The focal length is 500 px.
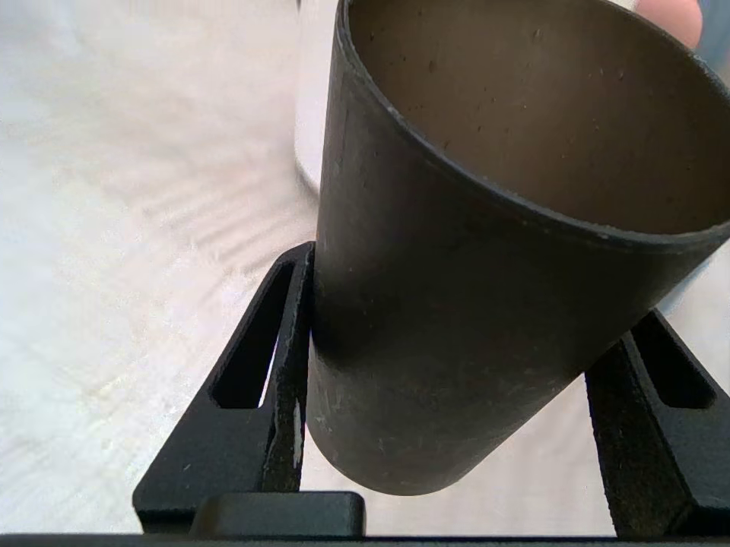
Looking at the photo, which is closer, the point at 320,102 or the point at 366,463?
the point at 366,463

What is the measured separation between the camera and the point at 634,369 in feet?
0.346

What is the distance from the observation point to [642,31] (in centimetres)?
11.3

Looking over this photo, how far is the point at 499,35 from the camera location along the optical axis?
0.127m

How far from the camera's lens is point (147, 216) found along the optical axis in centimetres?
34.2

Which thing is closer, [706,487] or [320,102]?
[706,487]

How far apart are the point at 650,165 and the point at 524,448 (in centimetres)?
18.4

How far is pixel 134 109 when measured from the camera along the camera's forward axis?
1.435 ft

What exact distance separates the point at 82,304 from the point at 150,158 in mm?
151

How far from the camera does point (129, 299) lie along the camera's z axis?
289 millimetres

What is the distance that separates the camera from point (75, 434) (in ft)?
0.755

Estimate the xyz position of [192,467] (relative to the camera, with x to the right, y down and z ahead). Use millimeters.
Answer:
(-31, 35, 90)

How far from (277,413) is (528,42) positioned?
0.112 metres

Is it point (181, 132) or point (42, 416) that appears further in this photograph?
point (181, 132)

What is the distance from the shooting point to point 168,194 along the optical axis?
361 mm

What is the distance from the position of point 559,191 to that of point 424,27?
59mm

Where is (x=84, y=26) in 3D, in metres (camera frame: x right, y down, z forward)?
(-0.302, -0.267, 0.547)

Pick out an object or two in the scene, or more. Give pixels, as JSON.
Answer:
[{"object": "cup", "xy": [484, 267]}]
